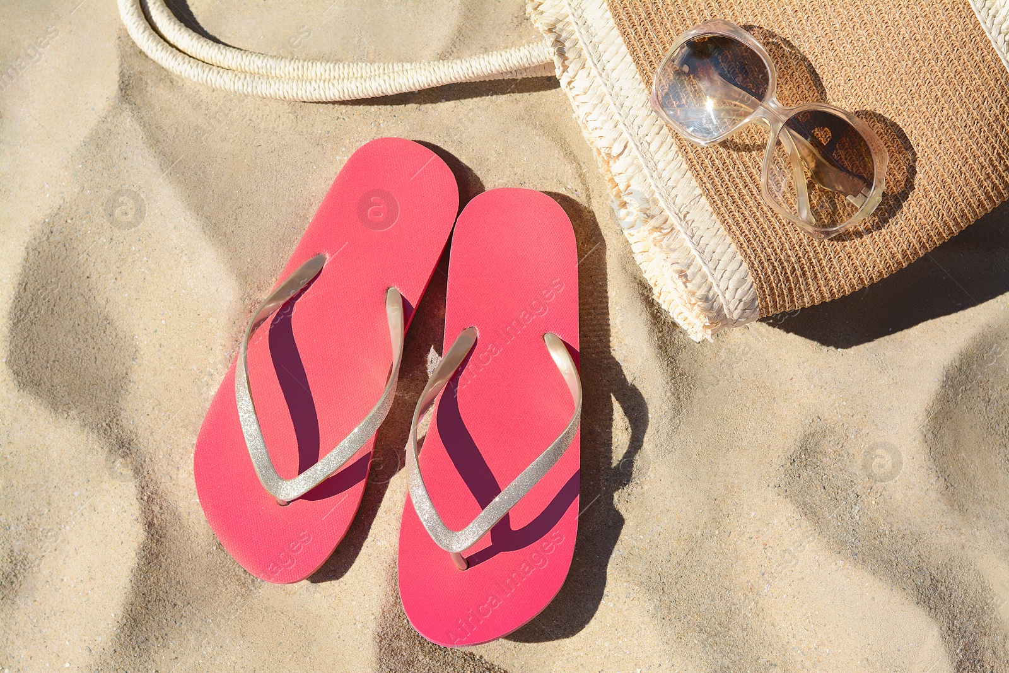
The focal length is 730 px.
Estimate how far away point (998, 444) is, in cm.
45.0
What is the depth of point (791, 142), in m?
0.377
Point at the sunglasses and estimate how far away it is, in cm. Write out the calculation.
Position in the image: (801, 136)
Opposite edges: (672, 47), (874, 209)
Apparent span = √((874 − 672)² + (209 − 47)²) = 259 px
True span ≈ 13.5 cm
Distance from the camera = focal length × true span ÷ apparent span = 730 × 13.5 ÷ 259 = 38.1 cm
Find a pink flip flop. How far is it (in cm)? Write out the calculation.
Position in the image: (495, 427)
Opposite edges: (472, 641), (528, 193)
Apparent span = √((528 − 472)² + (641 − 193)²) = 451 px
True span ≈ 27.5 cm
Distance from the camera = focal length × true span ÷ apparent span = 730 × 27.5 ÷ 451 = 44.5 cm
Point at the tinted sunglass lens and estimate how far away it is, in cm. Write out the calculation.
Position in the image: (820, 168)
Opposite edges: (810, 110), (830, 228)
Apparent span = √((830 − 810)² + (228 − 110)²) = 120 px
True span ≈ 6.3 cm
Distance from the camera = focal length × true span ÷ apparent span = 730 × 6.3 ÷ 120 = 38.3 cm
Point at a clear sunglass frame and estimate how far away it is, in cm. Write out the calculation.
Position in the image: (776, 126)
Opposite edges: (675, 41), (873, 211)
Apparent span = √((873 − 675)² + (211 − 41)²) = 261 px
True span ≈ 13.4 cm
Distance from the camera = focal length × true span ÷ apparent span = 730 × 13.4 ÷ 261 = 37.5 cm
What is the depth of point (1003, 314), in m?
0.455
